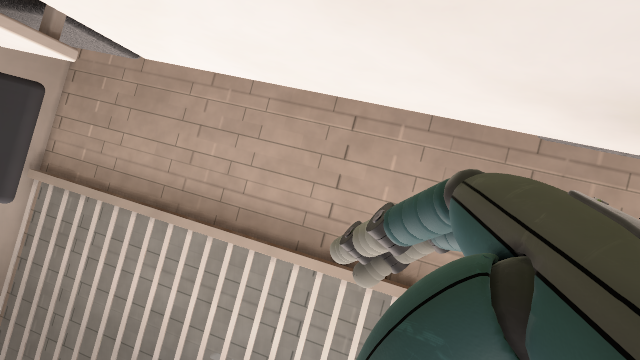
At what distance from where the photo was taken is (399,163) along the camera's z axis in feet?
8.442

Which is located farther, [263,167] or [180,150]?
[180,150]

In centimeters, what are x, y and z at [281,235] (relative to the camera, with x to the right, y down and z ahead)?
(-23.5, 33.8, 273.1)

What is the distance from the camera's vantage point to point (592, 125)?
23.59 inches

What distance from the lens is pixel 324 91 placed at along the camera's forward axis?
820 millimetres

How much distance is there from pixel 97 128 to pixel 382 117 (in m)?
2.047

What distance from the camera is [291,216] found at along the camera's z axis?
107.29 inches

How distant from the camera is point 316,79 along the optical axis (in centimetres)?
74.9

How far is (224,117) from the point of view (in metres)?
2.928

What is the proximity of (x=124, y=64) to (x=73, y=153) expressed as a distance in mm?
746

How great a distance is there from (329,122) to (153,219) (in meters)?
1.294

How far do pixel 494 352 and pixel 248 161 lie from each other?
2.821m

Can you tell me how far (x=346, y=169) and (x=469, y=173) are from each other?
254.3 cm

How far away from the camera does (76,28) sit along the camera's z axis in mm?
1884

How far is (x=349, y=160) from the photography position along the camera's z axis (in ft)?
8.723

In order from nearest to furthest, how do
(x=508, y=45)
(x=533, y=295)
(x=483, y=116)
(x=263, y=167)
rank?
(x=533, y=295)
(x=508, y=45)
(x=483, y=116)
(x=263, y=167)

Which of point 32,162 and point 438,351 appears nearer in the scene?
point 438,351

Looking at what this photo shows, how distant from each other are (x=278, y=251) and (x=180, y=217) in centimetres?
68.7

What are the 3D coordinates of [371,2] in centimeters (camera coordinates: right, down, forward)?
(4.7, -16.4, 41.3)

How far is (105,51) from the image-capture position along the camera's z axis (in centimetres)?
221.6

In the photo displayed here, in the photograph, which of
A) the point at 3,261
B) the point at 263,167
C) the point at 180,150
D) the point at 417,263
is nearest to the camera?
the point at 417,263

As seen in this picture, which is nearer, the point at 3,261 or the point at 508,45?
the point at 508,45

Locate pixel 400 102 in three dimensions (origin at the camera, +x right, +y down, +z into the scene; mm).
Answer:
(135, -130, 752)
